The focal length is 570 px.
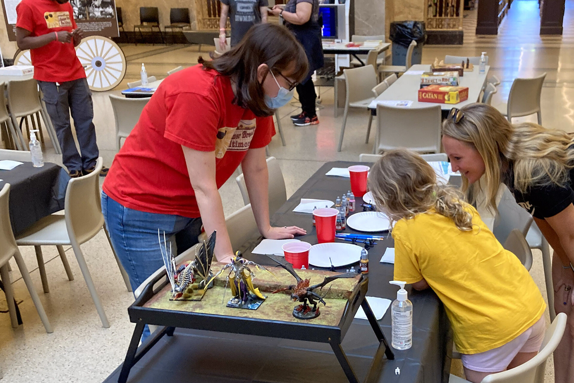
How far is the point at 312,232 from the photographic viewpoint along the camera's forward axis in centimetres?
215

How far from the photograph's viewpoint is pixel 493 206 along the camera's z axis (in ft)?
6.49

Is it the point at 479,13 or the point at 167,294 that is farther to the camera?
the point at 479,13

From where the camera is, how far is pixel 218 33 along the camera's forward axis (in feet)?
46.4

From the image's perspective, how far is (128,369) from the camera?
1301 millimetres

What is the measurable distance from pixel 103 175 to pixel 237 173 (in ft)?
4.12

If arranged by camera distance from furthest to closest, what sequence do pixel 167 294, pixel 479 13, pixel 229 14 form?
1. pixel 479 13
2. pixel 229 14
3. pixel 167 294

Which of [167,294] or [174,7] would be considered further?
[174,7]

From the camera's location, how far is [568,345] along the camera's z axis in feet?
6.58

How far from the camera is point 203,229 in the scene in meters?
2.12

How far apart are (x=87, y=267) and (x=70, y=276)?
0.35 m

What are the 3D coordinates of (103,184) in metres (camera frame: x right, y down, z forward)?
(-0.61, -0.02, 1.88)

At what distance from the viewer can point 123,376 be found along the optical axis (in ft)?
4.27

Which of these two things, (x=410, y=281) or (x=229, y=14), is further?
(x=229, y=14)

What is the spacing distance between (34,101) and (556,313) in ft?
18.3

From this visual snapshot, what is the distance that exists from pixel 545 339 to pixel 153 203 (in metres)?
1.23

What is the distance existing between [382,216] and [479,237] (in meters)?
0.58

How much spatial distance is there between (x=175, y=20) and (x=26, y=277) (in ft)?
44.1

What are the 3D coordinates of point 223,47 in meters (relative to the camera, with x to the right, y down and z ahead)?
(-0.68, -1.54, 6.05)

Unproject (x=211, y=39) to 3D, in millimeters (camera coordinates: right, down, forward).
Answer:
(-1910, -3846, 14297)

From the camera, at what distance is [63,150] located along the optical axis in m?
5.04

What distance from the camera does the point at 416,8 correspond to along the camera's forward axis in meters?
10.8

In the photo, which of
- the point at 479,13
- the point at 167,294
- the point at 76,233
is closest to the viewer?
the point at 167,294
